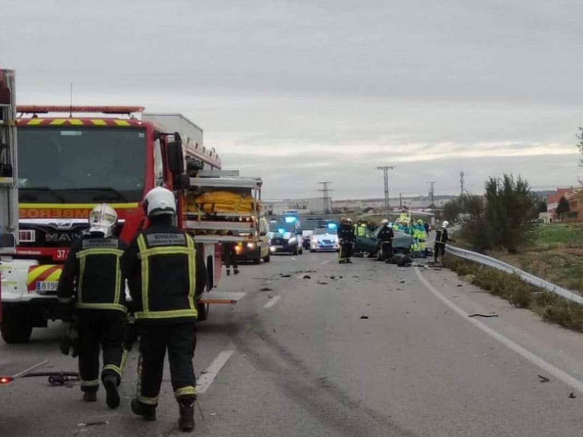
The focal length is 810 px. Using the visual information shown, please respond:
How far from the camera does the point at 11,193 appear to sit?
645cm

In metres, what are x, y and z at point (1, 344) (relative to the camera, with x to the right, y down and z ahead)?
(-3.87, 1.69, 10.82)

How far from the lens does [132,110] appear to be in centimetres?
1123

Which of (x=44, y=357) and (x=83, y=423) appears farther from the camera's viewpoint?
(x=44, y=357)

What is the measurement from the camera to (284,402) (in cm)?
746

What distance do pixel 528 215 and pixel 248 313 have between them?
819 inches

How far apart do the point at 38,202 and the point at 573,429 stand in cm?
686

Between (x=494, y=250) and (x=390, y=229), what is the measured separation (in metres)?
4.47

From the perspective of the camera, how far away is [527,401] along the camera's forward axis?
7.43 meters

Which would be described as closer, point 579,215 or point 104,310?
point 104,310

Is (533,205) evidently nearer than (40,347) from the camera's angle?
No

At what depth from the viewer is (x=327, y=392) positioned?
786cm

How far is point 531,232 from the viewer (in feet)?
109

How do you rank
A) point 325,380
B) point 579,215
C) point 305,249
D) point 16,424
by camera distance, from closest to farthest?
point 16,424 → point 325,380 → point 579,215 → point 305,249

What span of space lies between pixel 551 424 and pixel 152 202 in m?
3.74

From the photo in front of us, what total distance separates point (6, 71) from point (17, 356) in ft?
14.3

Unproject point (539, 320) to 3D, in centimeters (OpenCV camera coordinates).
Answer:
(407, 169, 1332)

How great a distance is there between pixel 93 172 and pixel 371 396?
491 cm

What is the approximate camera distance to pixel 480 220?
32774 millimetres

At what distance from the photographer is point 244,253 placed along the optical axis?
2874 cm

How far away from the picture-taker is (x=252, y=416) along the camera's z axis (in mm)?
6934

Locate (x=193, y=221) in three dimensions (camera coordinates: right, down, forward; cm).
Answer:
(-149, 5, 1235)

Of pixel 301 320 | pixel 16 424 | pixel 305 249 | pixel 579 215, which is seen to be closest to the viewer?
pixel 16 424
